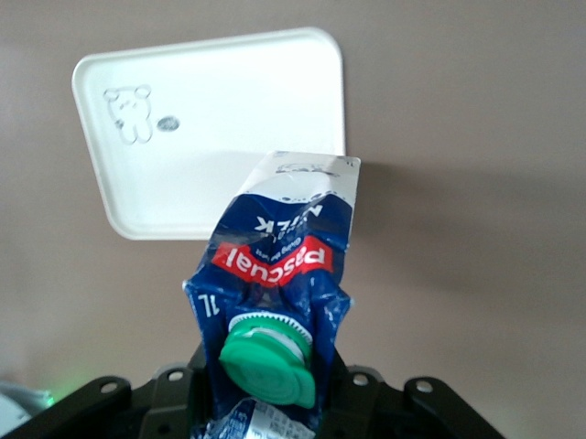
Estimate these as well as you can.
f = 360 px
Can you estimate how wide the green cap actually is (centimetres)? Leave out the unit.
3.2
